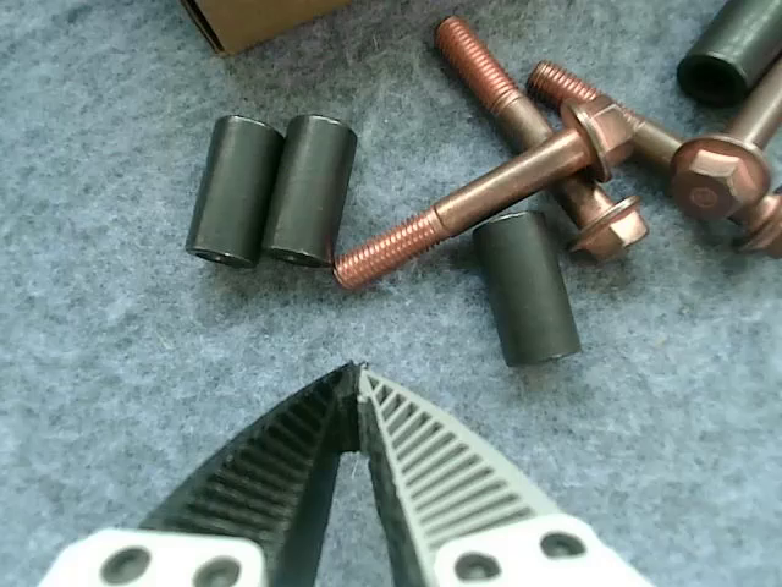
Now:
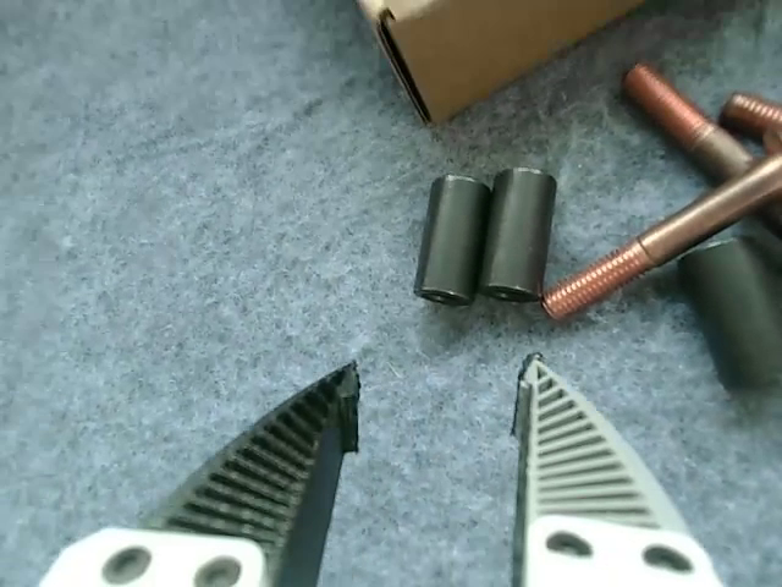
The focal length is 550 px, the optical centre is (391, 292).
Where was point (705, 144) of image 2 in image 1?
[508, 112]
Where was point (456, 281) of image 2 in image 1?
[235, 241]
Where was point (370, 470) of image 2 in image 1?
[128, 456]
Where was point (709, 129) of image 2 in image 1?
[513, 95]
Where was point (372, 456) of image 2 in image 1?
[130, 441]
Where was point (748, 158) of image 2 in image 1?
[546, 130]
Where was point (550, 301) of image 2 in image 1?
[341, 268]
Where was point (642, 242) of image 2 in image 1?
[437, 210]
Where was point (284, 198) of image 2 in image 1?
[33, 124]
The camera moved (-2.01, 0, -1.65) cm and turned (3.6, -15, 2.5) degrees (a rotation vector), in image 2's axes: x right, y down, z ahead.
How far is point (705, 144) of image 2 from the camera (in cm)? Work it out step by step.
Match in image 1: (508, 112)
Lens distortion: small
With the camera's turn undone = (508, 112) rotated by (-3.6, 15, -2.5) degrees = (659, 126)
Parallax in x = 659 - 705 = -46 px
Pixels from centre = 659 - 391 = 268 px
Depth = (focal length × move right - pixels from centre × move ahead) / parallax = (550 × (-2.01) - 268 × (-1.65)) / (-46) = (-1105.5 - (-442.2)) / (-46) = -663.3 / (-46) = 14.4 cm
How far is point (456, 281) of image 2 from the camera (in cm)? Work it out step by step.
Match in image 1: (235, 241)
Lens distortion: small
With the camera's turn undone = (235, 241) rotated by (-3.6, 15, -2.5) degrees = (382, 281)
Parallax in x = 382 - 456 = -74 px
Pixels from centre = 382 - 391 = -9 px
Depth = (focal length × move right - pixels from centre × move ahead) / parallax = (550 × (-2.01) - (-9) × (-1.65)) / (-74) = (-1105.5 - 14.85) / (-74) = -1120.35 / (-74) = 15.1 cm
